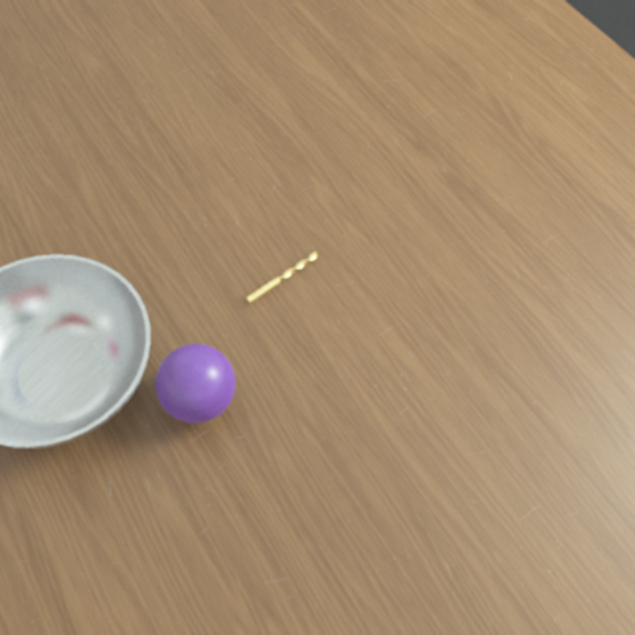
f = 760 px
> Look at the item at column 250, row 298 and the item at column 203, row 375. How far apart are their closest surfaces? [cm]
6.5cm
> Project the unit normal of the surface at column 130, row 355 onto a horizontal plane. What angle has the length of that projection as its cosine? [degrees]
43 deg
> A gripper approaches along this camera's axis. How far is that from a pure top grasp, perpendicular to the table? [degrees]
30 deg
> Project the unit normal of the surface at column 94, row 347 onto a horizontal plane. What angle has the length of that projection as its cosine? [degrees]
85 deg
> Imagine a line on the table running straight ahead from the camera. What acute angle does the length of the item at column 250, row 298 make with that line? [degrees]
45 deg
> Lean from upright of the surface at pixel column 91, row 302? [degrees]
43 deg
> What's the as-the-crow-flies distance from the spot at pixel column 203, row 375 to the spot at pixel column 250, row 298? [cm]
10.8cm
